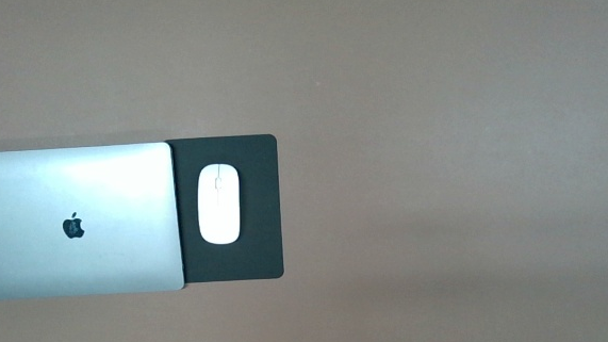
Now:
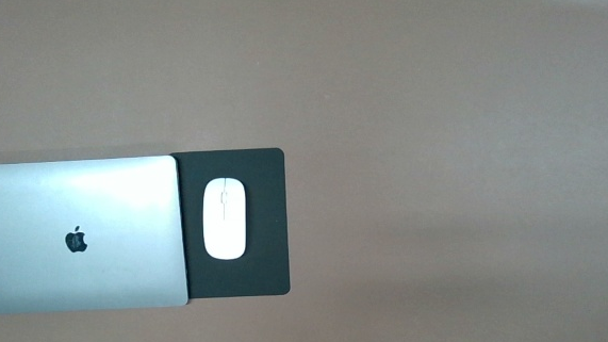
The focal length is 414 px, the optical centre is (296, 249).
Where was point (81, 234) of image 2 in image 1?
[78, 221]
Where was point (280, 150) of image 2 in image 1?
[273, 137]
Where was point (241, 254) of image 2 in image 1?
[235, 238]
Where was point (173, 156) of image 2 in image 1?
[167, 142]
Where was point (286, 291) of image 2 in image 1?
[280, 274]
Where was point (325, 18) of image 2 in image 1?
[315, 6]
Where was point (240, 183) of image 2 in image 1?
[233, 169]
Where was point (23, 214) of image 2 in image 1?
[21, 201]
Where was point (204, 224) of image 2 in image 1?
[199, 209]
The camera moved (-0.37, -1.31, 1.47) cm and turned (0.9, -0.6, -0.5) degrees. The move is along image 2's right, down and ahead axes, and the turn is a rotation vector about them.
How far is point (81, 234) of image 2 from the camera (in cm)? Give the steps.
In image 1: (78, 221)
Lens distortion: small
With the camera's turn undone = (78, 221) rotated by (-0.9, 0.6, 0.5) degrees = (84, 226)
Parallax in y = 226 − 234 = -8 px, too small to triangulate
Depth ≈ 57.5 cm
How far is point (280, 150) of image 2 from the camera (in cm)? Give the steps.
In image 1: (273, 137)
Lens distortion: small
With the camera's turn undone = (273, 137) rotated by (-0.9, 0.6, 0.5) degrees = (278, 144)
Parallax in y = 144 − 150 = -6 px, too small to triangulate
Depth ≈ 57.0 cm
